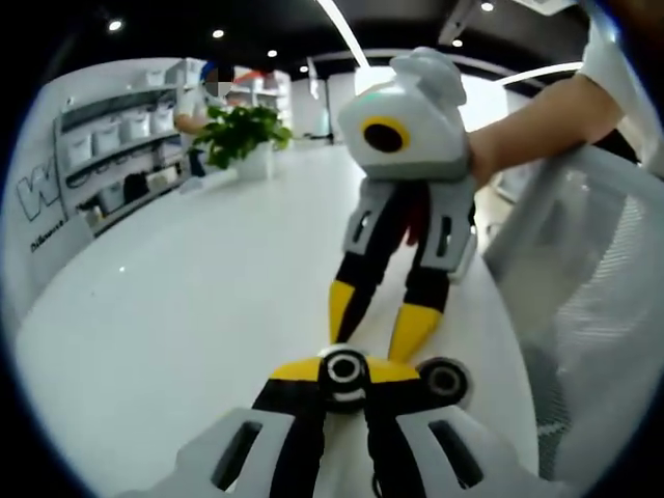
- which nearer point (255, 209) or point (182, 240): point (182, 240)
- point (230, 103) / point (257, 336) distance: 3.705 metres
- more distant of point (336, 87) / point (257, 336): point (336, 87)
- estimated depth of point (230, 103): 2.503 metres
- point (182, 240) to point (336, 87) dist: 5.332 metres
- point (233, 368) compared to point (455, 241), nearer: point (455, 241)
